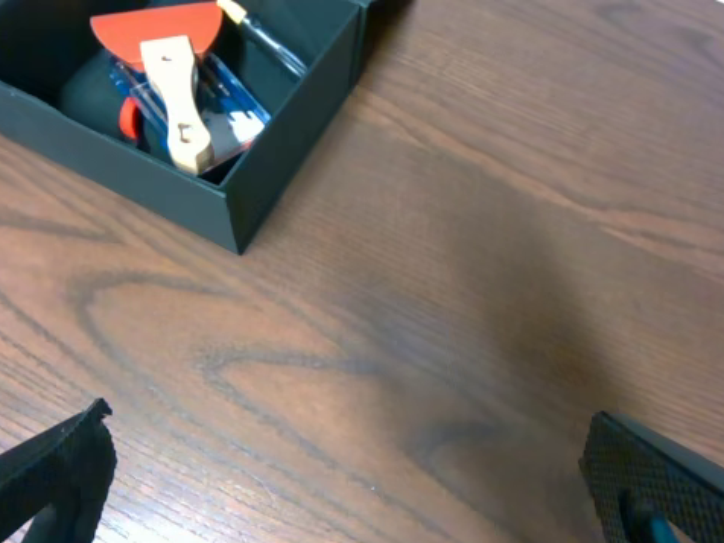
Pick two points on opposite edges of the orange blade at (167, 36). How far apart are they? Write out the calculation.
True span ~ 7.9 cm
Edge pixels: (103, 45), (218, 29)
Span in pixels = sqrt((218 - 103)**2 + (45 - 29)**2) = 116 px
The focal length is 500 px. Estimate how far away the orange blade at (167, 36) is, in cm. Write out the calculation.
Depth = focal length * true span / span in pixels = 500 * 7.9 / 116 = 34.1 cm
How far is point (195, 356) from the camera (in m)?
0.308
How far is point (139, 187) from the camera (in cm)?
31.3
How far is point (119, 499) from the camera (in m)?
0.272
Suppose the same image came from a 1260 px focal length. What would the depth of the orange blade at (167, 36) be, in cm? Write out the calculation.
Depth = focal length * true span / span in pixels = 1260 * 7.9 / 116 = 85.8 cm
